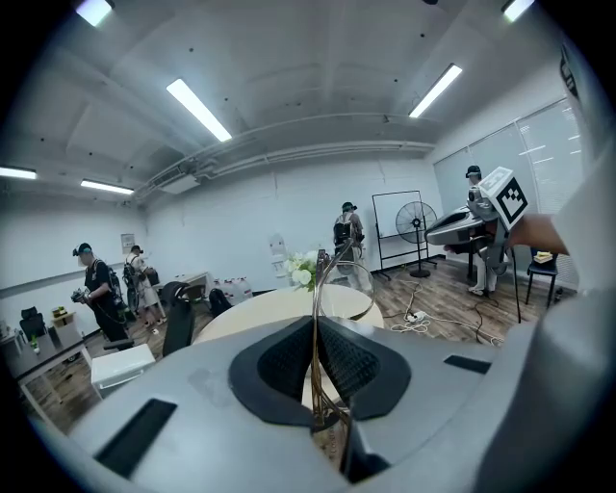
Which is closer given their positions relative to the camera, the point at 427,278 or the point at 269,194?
the point at 427,278

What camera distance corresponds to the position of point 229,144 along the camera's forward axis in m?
2.295

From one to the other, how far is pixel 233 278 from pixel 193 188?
243.6cm

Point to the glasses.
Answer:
(331,279)

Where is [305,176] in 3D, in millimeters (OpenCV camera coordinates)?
(-106, -1484, 2903)

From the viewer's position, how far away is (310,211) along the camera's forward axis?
294.7 centimetres

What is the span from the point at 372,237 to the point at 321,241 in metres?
1.115

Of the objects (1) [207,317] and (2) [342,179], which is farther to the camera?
(2) [342,179]

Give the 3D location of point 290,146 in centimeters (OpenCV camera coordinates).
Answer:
(-43.0, -210.3, 269.3)

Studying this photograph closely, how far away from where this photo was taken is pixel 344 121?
2.377 meters

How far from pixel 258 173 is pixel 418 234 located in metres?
3.501

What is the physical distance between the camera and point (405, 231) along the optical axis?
2497 mm

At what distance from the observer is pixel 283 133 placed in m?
2.563

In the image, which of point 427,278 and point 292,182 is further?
point 292,182

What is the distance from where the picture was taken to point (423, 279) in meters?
2.159

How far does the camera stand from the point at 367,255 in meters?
3.028

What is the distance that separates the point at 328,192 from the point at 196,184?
9.692 feet

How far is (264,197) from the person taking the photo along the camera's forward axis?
291.5 centimetres
